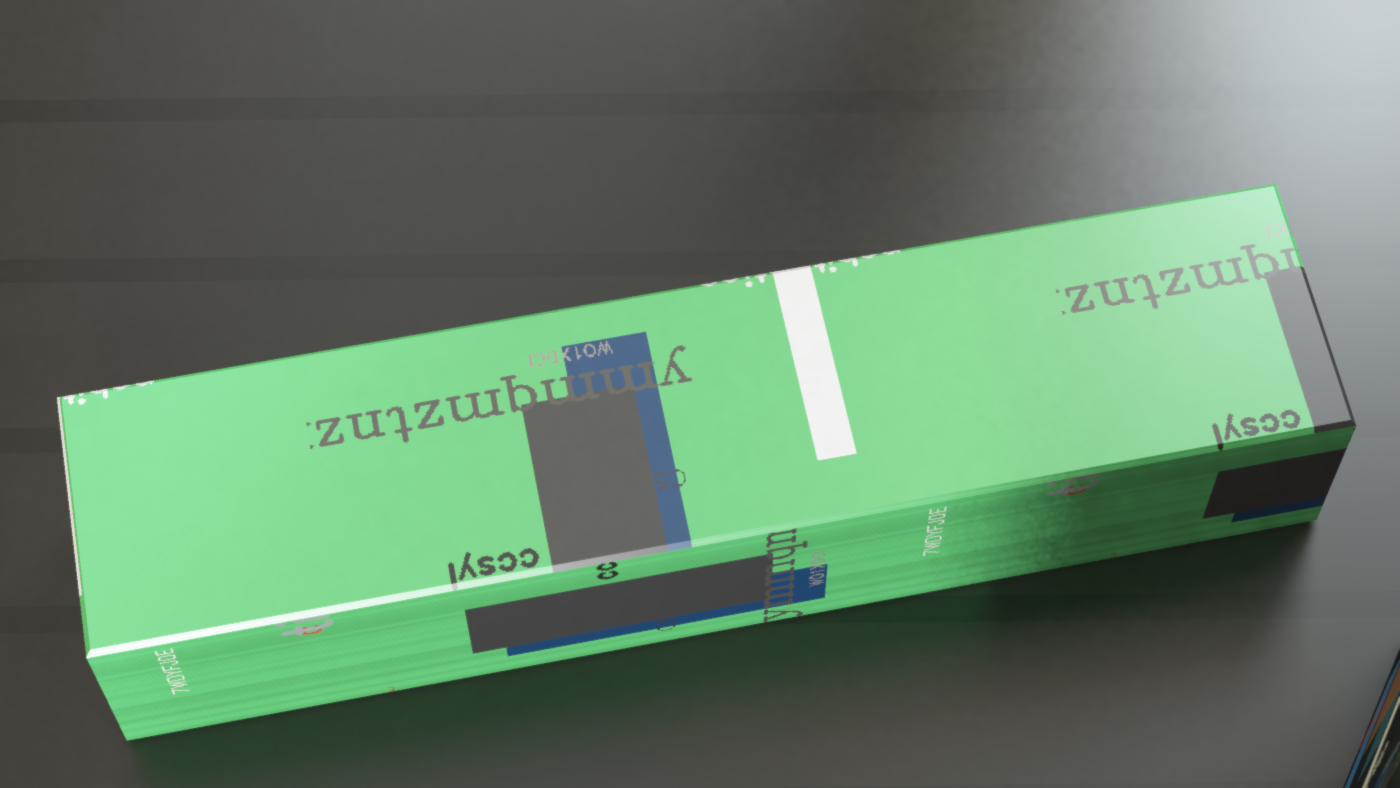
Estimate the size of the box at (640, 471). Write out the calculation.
Real span ≈ 19.6 cm
Edge pixels: (77, 571), (1331, 350)
Span in the image = √((1331 - 77)² + (571 - 350)²) = 1273 px
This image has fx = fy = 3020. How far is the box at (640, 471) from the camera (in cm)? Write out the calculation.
Depth = focal length × real span / span in the image = 3020 × 19.6 / 1273 = 46.5 cm
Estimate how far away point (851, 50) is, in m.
0.540
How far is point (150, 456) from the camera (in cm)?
46.4
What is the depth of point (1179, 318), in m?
0.474
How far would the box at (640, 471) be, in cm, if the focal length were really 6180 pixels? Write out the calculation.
Depth = focal length × real span / span in the image = 6180 × 19.6 / 1273 = 95.2 cm
